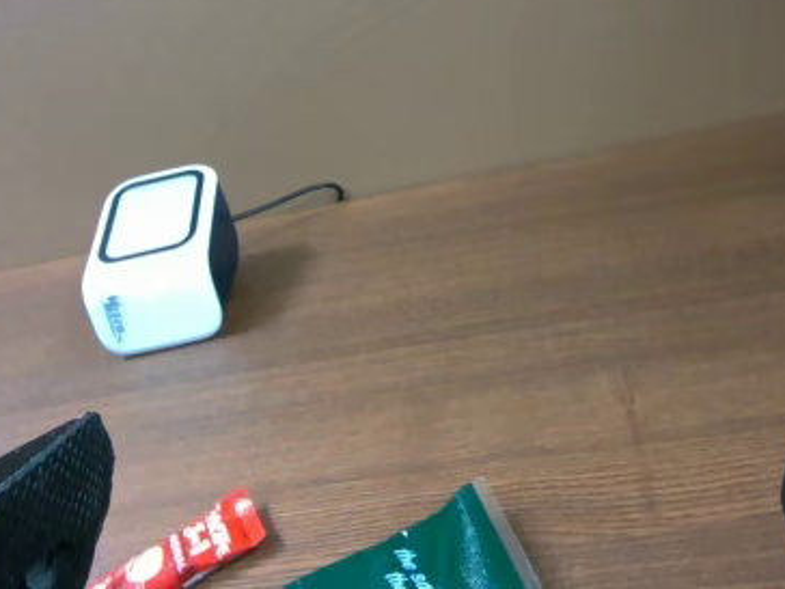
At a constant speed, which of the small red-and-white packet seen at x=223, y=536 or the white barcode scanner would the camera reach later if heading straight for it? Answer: the white barcode scanner
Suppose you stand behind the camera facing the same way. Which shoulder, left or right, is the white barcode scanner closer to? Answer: left
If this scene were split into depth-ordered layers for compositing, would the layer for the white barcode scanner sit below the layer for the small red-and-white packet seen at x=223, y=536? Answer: yes
